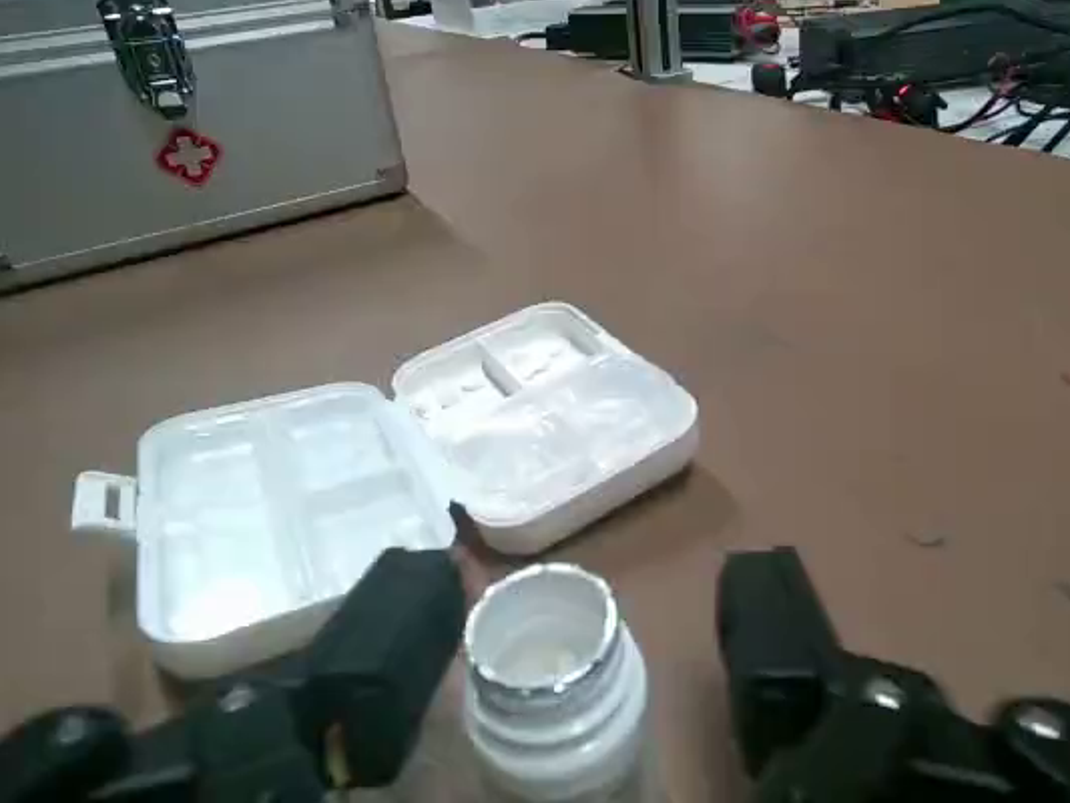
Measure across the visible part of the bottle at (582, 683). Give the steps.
Real size ≈ 3.1 cm
Endpoints: (466, 683), (647, 683)
Size in pixels = 647 - 466 = 181 px
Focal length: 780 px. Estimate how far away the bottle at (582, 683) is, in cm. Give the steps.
Distance = focal length · real size / size in pixels = 780 · 3.1 / 181 = 13.4 cm
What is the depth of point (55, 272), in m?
0.434
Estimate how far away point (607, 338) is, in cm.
27.9
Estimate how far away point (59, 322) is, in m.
0.393
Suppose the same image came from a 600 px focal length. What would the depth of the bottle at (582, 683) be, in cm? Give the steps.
Distance = focal length · real size / size in pixels = 600 · 3.1 / 181 = 10.3 cm
